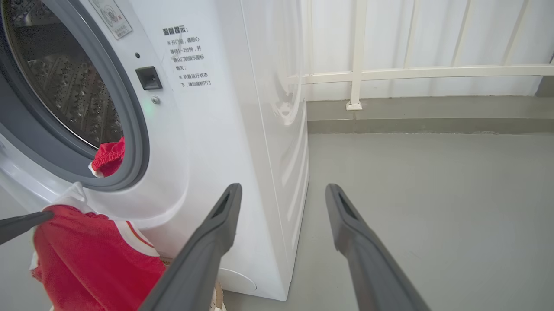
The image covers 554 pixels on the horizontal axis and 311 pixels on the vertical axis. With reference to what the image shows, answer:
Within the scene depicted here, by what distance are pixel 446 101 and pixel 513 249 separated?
85.4 centimetres

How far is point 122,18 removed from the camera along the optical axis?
19.2 centimetres

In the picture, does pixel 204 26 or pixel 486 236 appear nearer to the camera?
pixel 204 26

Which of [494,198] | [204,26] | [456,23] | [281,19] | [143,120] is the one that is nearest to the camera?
[204,26]

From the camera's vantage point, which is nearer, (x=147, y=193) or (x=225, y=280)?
(x=147, y=193)

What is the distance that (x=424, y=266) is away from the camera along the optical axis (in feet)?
1.579

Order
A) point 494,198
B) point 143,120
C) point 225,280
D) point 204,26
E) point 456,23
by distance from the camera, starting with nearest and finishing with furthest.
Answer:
point 204,26 → point 143,120 → point 225,280 → point 494,198 → point 456,23

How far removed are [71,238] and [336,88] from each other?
1.175 metres

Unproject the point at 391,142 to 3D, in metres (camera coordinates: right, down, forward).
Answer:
(0.501, -0.142, 0.956)

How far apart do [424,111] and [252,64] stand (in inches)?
42.16

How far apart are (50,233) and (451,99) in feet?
4.902

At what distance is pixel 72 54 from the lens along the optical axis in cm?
53.7

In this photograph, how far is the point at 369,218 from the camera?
62.9cm

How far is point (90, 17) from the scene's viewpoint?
0.658 feet

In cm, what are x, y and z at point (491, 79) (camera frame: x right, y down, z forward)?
(102.9, -46.3, 100.6)

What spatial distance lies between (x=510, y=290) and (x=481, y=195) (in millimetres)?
326

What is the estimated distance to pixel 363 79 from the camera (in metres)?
1.046

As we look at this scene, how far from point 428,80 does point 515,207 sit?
2.502 feet

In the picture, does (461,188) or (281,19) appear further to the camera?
(461,188)

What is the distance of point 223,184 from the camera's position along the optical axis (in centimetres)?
26.4

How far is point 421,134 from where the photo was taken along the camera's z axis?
3.172 feet

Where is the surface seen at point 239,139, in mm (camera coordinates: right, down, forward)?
(-41, -35, 218)

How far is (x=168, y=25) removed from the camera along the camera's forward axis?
0.555 ft
